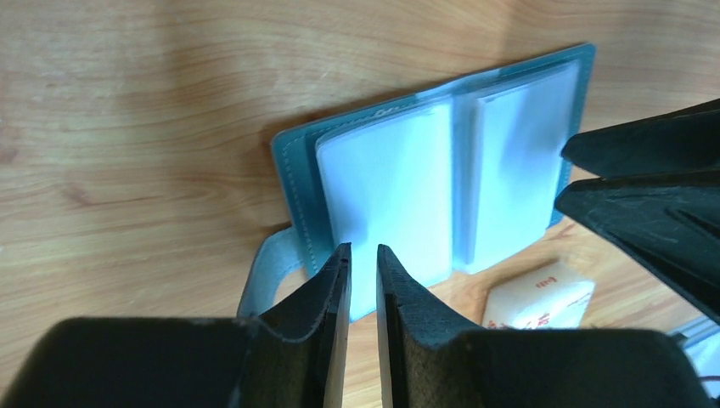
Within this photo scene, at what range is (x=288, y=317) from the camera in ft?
0.251

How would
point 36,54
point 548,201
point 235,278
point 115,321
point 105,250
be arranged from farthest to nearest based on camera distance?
point 548,201 > point 235,278 > point 105,250 > point 36,54 > point 115,321

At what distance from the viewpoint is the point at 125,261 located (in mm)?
127

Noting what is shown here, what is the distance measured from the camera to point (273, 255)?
148mm

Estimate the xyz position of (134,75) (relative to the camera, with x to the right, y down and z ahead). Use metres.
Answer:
(-0.066, -0.038, 0.104)

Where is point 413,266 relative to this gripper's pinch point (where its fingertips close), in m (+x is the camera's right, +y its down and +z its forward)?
(0.024, 0.011, 0.030)

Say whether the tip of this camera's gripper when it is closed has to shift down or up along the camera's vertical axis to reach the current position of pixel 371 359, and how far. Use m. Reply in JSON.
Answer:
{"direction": "down", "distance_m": 0.074}

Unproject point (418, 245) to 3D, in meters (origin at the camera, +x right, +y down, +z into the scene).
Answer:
(0.024, 0.018, 0.174)

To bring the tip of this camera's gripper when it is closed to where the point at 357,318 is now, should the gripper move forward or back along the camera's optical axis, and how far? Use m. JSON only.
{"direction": "forward", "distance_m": 0.033}

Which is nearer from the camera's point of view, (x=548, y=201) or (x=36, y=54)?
(x=36, y=54)

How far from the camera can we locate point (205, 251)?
139mm

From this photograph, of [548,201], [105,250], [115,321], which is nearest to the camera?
[115,321]

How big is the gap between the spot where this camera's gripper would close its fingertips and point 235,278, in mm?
54

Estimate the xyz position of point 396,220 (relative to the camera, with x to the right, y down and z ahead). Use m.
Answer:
(0.013, 0.006, 0.160)

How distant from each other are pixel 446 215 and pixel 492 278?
3.31 inches

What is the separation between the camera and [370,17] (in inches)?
4.90

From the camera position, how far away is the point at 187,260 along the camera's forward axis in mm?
137

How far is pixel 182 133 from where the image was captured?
0.382 ft

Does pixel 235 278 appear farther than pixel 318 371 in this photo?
Yes

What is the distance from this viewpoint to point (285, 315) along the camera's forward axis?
0.077 meters

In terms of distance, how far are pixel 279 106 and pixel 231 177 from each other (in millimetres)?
30

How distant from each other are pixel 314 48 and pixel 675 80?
0.227 m

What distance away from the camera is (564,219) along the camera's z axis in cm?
23.8

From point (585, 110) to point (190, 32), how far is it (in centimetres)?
19.1

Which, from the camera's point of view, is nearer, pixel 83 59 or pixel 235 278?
pixel 83 59

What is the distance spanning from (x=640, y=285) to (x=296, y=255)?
0.363 meters

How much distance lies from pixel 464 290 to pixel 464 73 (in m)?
0.132
